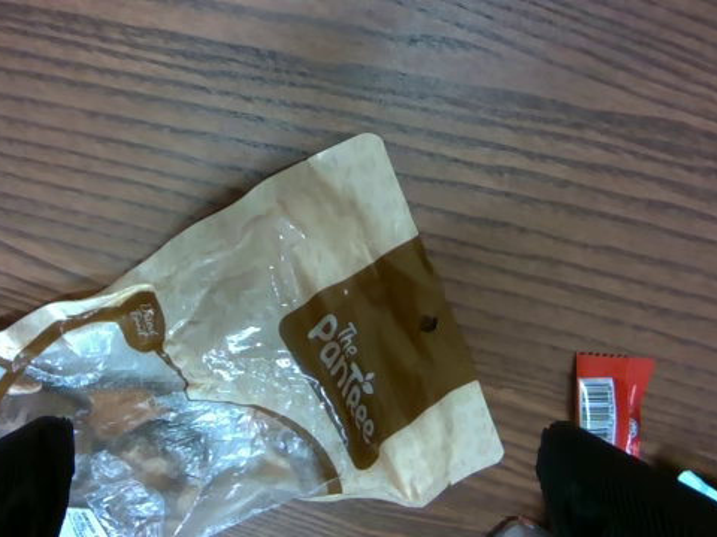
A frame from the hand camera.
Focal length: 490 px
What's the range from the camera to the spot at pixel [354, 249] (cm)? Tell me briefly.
The depth is 17.8 cm.
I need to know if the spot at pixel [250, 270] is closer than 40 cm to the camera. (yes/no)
yes
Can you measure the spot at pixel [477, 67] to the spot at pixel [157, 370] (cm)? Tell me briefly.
I get 16.2 cm.
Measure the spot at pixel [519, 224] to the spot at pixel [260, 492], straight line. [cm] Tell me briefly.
Approximately 14.5 cm.
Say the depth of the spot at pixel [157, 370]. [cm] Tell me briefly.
18.3 cm from the camera.
